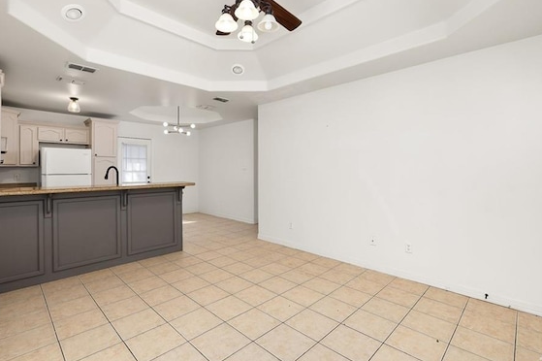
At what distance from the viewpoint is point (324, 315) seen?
8.19ft

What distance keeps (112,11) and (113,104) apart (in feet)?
9.24

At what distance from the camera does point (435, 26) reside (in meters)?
2.64

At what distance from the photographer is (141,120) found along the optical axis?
6.66 metres

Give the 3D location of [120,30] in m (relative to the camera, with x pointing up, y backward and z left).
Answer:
(1.63, -2.85, 1.63)

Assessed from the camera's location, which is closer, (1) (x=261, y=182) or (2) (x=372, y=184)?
(2) (x=372, y=184)

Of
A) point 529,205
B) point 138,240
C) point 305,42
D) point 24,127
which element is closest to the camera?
point 529,205

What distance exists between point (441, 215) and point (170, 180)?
21.1 ft

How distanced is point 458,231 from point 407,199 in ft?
1.93

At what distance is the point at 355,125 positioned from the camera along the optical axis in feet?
12.4

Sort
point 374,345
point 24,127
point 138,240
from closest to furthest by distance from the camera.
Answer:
point 374,345, point 138,240, point 24,127

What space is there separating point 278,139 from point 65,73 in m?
3.15

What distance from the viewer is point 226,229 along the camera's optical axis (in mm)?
5896

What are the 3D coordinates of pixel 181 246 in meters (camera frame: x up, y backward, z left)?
(-1.07, -4.39, 1.45)

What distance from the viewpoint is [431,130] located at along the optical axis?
3.12 m

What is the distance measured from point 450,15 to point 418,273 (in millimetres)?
2716

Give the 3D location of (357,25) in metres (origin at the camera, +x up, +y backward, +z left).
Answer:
(1.64, -2.85, -0.91)

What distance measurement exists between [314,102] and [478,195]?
241cm

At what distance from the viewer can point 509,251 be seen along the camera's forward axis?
271 centimetres

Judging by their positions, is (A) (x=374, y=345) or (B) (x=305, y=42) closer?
(A) (x=374, y=345)

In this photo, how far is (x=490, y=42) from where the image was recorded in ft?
8.70

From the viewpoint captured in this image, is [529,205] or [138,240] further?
[138,240]

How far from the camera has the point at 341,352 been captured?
2.01 m
